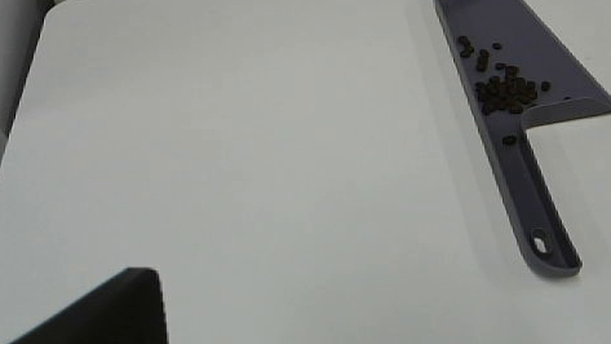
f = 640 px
The side-to-side move that centers the gripper on the dustpan handle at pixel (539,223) is 4.1 inches to the right.
The along-axis distance from the fingertips to the dustpan handle works out to 11.4 inches.
